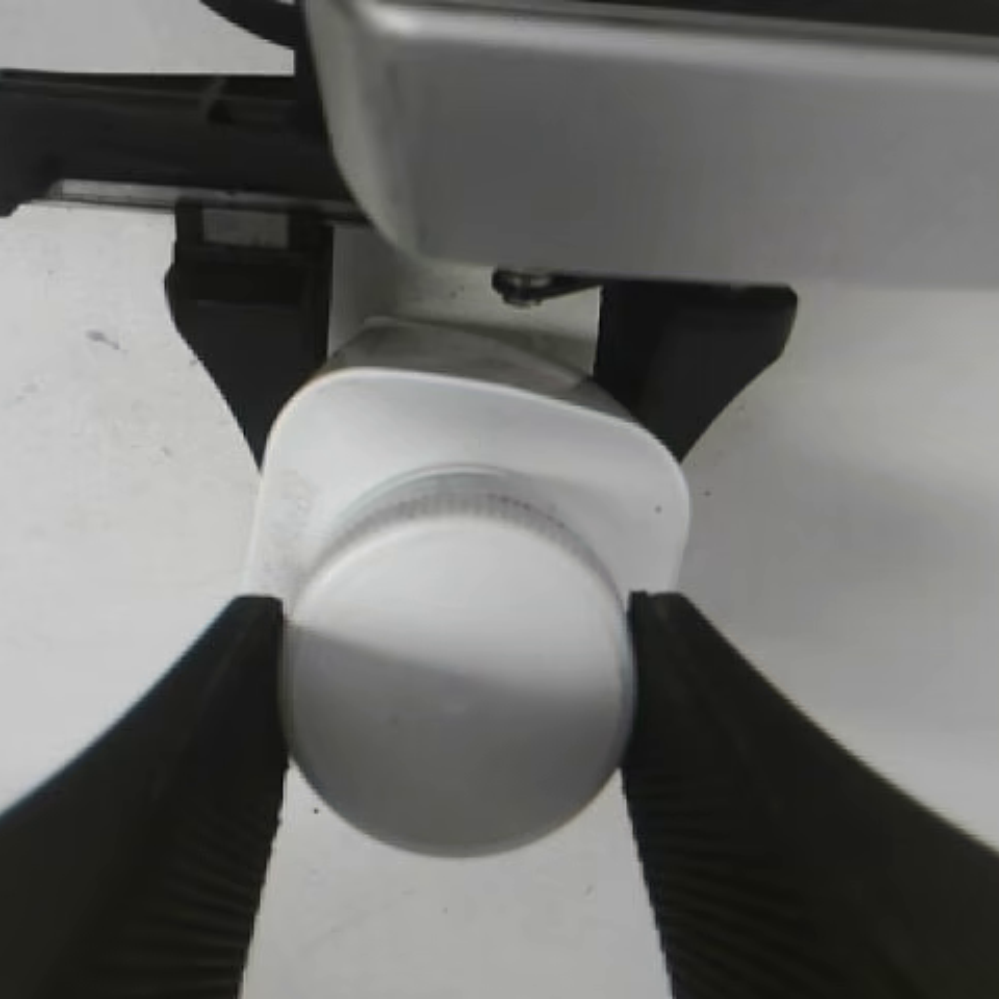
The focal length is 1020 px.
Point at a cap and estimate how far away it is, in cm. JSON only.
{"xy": [458, 698], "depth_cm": 10.6}
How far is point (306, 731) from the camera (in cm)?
10.7
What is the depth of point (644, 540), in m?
0.134
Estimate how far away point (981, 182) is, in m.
0.087
